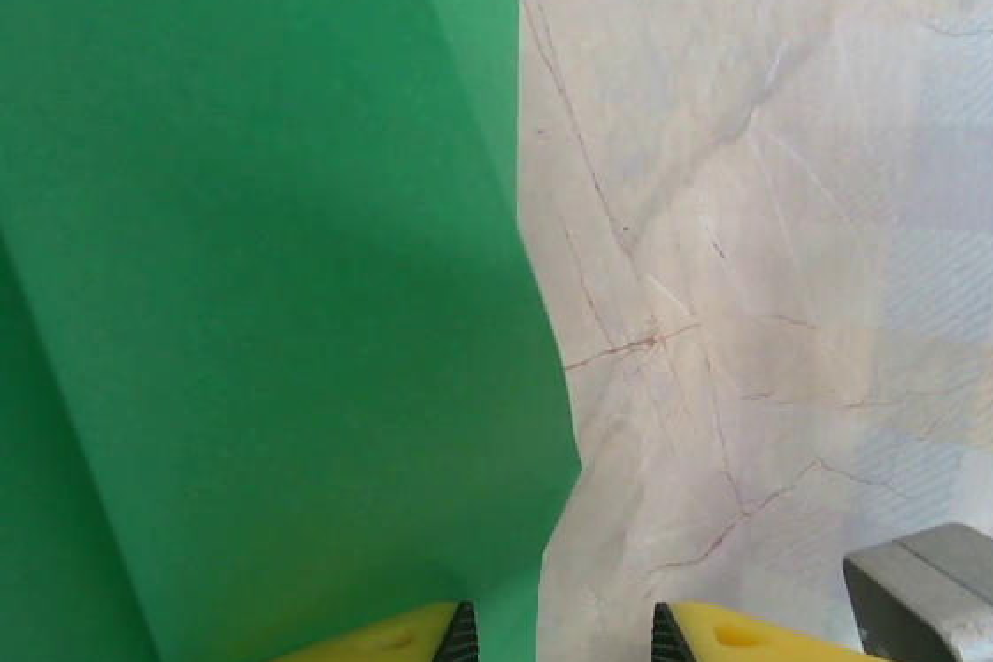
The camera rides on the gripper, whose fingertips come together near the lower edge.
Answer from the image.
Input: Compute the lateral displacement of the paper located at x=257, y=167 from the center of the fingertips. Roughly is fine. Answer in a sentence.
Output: The left/right displacement of the paper located at x=257, y=167 relative to the tool tip is 29mm to the left.
